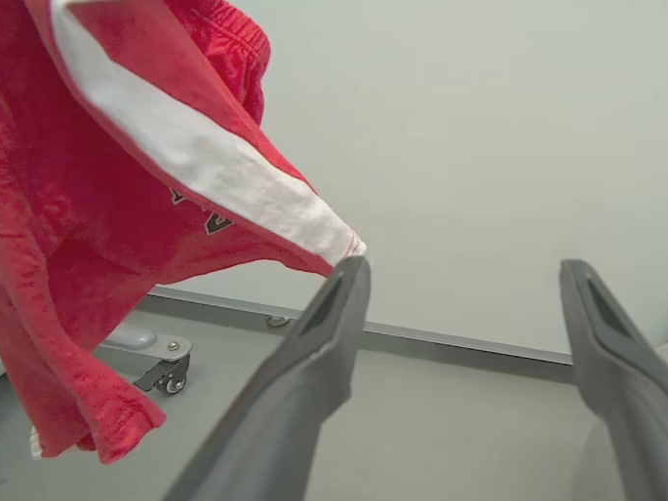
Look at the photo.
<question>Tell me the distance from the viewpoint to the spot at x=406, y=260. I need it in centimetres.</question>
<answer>71.1 cm</answer>
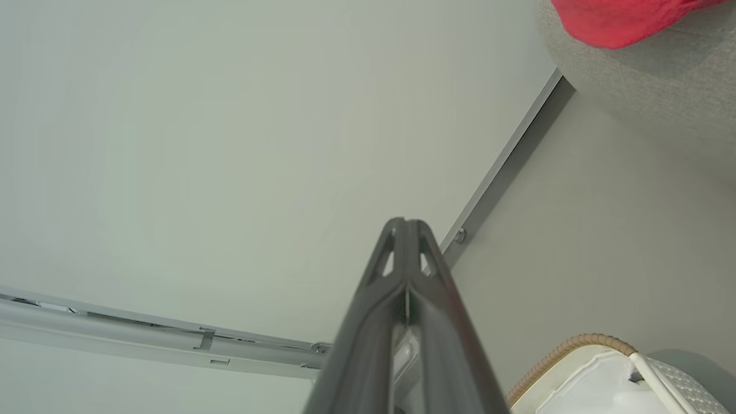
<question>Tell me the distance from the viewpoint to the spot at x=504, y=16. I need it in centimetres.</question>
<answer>56.5 cm</answer>
